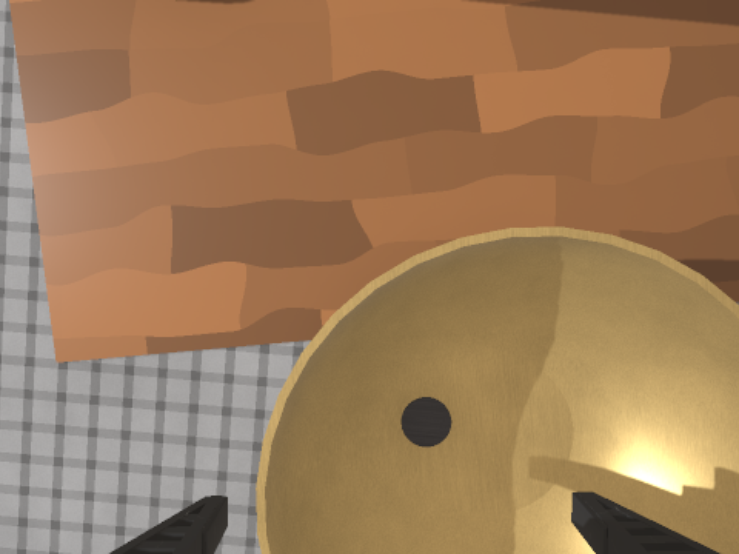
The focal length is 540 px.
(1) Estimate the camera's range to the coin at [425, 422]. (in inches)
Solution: Its depth is about 9.5 in.
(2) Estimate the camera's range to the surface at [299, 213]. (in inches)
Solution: Its depth is about 9.6 in.
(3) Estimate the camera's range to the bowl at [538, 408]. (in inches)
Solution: Its depth is about 9.7 in.
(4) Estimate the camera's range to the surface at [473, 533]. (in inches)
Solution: Its depth is about 9.7 in.
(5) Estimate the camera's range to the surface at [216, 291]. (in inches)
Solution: Its depth is about 9.7 in.
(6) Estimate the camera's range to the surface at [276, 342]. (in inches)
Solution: Its depth is about 9.8 in.
